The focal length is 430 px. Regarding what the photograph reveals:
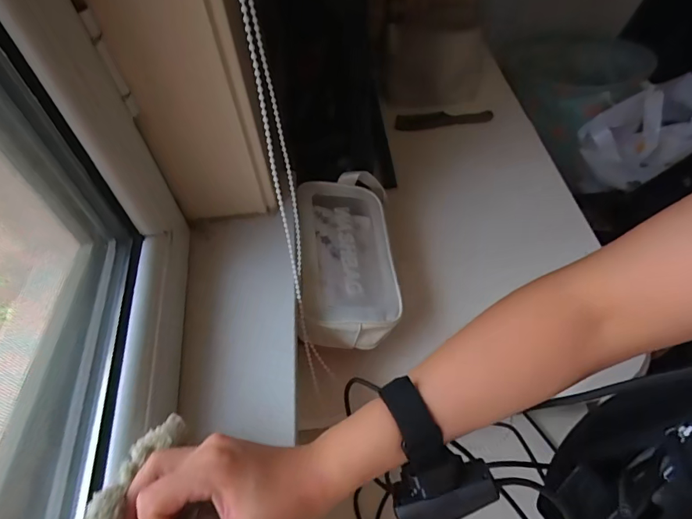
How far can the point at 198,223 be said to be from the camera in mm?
515

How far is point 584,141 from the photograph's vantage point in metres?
0.865

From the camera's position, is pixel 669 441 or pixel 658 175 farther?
pixel 658 175

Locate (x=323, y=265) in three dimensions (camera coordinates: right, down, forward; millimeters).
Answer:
(-28, 7, 521)

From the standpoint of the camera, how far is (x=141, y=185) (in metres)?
0.412

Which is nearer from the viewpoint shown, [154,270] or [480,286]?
[154,270]

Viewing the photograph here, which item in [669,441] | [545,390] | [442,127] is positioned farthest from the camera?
[442,127]

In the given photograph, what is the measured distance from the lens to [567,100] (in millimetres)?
895

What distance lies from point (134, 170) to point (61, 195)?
0.208ft

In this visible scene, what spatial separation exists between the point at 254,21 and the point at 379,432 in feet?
1.081

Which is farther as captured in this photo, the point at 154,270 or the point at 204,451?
the point at 154,270

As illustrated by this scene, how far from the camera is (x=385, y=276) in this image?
0.544 m

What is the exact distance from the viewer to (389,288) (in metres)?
0.528

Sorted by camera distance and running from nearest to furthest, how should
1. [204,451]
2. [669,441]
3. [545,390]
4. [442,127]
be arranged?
[204,451], [545,390], [669,441], [442,127]

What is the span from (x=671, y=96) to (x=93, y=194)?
0.972m

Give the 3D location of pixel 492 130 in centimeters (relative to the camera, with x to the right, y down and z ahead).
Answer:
(29.6, -26.0, 87.0)

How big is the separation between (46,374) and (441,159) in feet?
2.490

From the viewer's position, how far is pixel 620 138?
2.750 feet

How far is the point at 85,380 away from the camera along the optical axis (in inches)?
13.23

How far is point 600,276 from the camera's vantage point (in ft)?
0.910

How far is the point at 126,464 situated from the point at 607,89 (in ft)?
3.314

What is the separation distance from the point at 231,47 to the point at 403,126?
55.3 centimetres

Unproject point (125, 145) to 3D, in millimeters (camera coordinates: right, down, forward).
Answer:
(-200, -104, 391)
